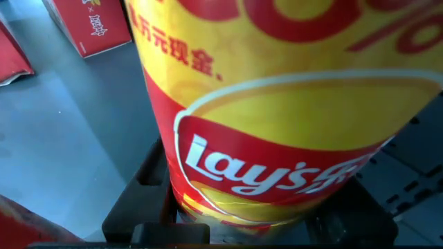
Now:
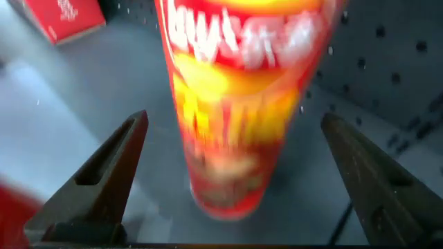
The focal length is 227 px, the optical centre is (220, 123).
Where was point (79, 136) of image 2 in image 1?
[91, 147]
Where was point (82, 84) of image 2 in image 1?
[101, 97]
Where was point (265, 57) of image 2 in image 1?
moved
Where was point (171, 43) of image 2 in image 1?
moved
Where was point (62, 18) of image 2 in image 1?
[92, 35]
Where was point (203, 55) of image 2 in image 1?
moved
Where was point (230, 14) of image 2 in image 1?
moved
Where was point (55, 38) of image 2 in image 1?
[84, 52]
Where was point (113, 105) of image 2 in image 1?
[126, 120]
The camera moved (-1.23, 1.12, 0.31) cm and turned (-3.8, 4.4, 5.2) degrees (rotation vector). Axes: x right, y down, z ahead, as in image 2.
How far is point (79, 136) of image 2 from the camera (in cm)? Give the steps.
Match in image 1: (91, 147)
Lens distortion: small
Without the rotation = (91, 147) rotated by (3.8, -4.4, -5.2) degrees = (70, 146)
Parallax in y = 146 - 136 = 10 px
Pixels from centre = 146 - 123 = 23 px
Depth = (focal length * move down - pixels from centre * move ahead) / parallax = (227 * 1.12 - 23 * 0.31) / 10 = (254.24 - 7.13) / 10 = 247.11 / 10 = 24.7 cm
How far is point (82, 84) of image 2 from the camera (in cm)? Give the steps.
Match in image 1: (101, 97)
Lens distortion: small
Without the rotation = (101, 97) rotated by (3.8, -4.4, -5.2) degrees = (74, 92)
Parallax in x = 74 - 82 = -8 px, too small to triangulate
Depth by eye ~ 31.2 cm
